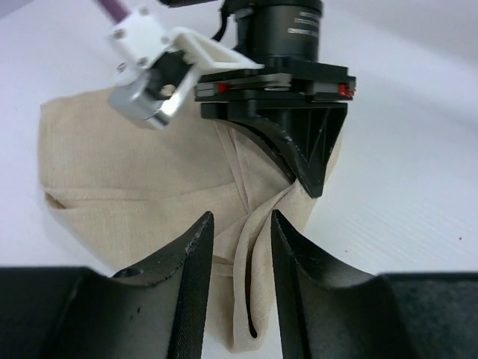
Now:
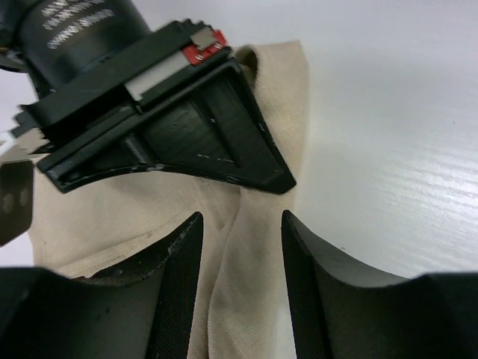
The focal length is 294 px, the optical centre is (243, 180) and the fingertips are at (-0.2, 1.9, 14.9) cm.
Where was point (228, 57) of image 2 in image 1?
[347, 102]
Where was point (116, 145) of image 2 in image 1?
[275, 110]
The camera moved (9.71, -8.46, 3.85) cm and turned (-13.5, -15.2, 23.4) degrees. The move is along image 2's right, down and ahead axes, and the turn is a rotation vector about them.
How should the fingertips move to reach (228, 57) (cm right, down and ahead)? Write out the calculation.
Same point in image 1: (347, 102)
Lens distortion: small
Without the rotation = (347, 102) rotated by (13.5, 15.2, -23.4) degrees = (395, -59)
Disparity in x = 395 - 228 = 167 px
Pixels from centre = 395 - 243 = 152 px
Depth = (focal length × move right - pixels from centre × move ahead) / disparity = (294 × 9.71 - 152 × 3.85) / 167 = (2854.74 - 585.2) / 167 = 2269.54 / 167 = 13.6 cm
Right of the camera = (x - centre x) × depth / focal length = (228 - 243) × 13.6 / 294 = -0.7 cm
Down from the camera = (y - centre y) × depth / focal length = (57 - 180) × 13.6 / 294 = -5.7 cm
From the fingertips = (right, down, depth) - fingertips = (-0.7, -5.7, 13.6) - (-0.2, 1.9, 14.9) = (-0.5, -7.6, -1.3) cm
Between the fingers? no
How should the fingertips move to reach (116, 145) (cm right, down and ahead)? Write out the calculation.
Same point in image 1: (275, 110)
Lens distortion: small
Without the rotation = (275, 110) rotated by (13.5, 15.2, -23.4) degrees = (312, 0)
Disparity in x = 312 - 116 = 196 px
Pixels from centre = 312 - 243 = 69 px
Depth = (focal length × move right - pixels from centre × move ahead) / disparity = (294 × 9.71 - 69 × 3.85) / 196 = (2854.74 - 265.65) / 196 = 2589.09 / 196 = 13.2 cm
Right of the camera = (x - centre x) × depth / focal length = (116 - 243) × 13.2 / 294 = -5.7 cm
Down from the camera = (y - centre y) × depth / focal length = (145 - 180) × 13.2 / 294 = -1.6 cm
From the fingertips = (right, down, depth) - fingertips = (-5.7, -1.6, 13.2) - (-0.2, 1.9, 14.9) = (-5.5, -3.5, -1.7) cm
Between the fingers? no
